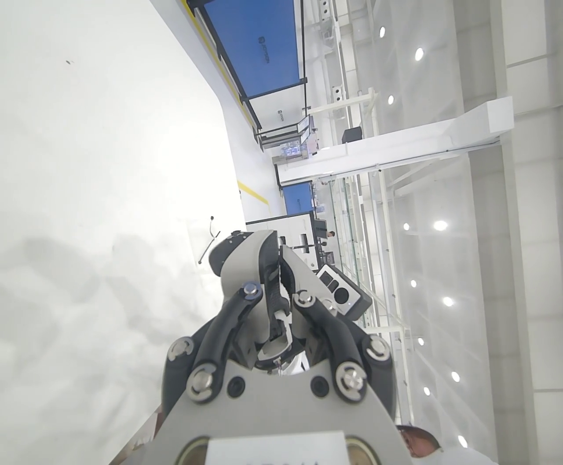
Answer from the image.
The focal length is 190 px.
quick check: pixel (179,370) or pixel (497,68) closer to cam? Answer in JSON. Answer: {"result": "pixel (179,370)"}
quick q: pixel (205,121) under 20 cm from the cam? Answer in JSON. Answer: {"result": false}
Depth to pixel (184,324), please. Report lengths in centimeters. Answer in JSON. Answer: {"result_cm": 28.2}
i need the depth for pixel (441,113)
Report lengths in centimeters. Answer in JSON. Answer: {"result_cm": 275.8}
